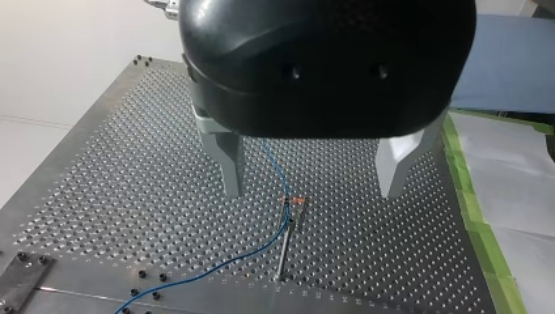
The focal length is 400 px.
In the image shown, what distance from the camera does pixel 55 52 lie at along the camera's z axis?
162.8 cm

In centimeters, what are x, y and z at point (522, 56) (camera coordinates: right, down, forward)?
(73.2, -34.2, 121.2)

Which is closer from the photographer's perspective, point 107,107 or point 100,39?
point 107,107

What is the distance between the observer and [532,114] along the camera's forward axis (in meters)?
1.13

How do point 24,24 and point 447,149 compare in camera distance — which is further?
point 24,24

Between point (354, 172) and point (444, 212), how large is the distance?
0.619 feet

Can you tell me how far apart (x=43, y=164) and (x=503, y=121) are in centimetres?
109.9

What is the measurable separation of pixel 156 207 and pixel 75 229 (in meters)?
0.12

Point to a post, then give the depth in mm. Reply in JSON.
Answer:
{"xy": [286, 246], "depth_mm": 579}

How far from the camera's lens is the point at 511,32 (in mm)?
1274

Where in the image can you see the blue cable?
(283, 177)

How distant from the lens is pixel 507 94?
1129 mm

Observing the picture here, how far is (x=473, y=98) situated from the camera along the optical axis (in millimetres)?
1119

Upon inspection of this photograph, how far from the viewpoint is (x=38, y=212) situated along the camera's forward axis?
2.093ft

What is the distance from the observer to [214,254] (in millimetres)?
620

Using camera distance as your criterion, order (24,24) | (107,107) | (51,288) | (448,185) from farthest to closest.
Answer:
(24,24) > (107,107) > (448,185) > (51,288)

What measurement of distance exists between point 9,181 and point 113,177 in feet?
3.91

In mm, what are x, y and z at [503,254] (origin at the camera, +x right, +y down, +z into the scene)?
(387, 149, 698)

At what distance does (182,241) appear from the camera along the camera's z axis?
63.1cm
